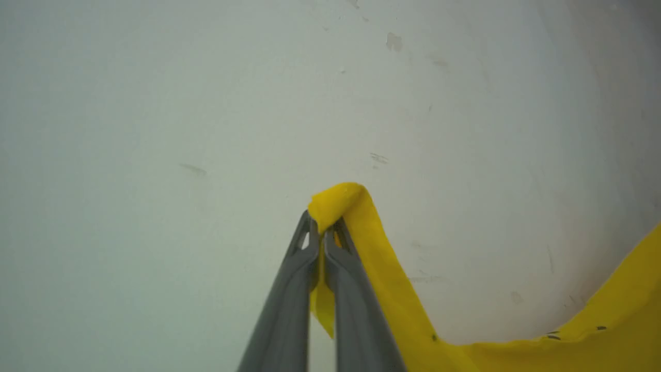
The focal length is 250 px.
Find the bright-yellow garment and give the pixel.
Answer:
(392, 290)

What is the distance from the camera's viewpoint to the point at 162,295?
0.20m

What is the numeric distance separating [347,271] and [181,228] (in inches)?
7.41

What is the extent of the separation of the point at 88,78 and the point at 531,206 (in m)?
0.40

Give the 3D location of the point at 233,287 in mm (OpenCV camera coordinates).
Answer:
(-72, 82, 193)

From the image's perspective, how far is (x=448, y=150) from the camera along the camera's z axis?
23.8 centimetres

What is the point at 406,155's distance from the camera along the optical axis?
0.21 m

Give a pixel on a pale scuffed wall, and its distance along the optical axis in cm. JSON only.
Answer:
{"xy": [207, 129], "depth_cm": 22.4}

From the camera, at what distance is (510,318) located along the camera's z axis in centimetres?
18.8

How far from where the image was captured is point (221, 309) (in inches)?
7.66

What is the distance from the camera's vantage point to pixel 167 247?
20.4 cm

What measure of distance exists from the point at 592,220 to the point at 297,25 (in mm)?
343

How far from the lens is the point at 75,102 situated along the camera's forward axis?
20.6cm

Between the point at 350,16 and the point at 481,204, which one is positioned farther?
the point at 350,16

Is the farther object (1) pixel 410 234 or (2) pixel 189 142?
(2) pixel 189 142

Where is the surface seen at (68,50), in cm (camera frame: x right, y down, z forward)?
(-22.3, -11.1, 20.5)

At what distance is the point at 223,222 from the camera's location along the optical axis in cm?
20.6

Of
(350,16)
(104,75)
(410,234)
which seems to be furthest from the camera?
(350,16)

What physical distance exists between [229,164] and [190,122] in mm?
53
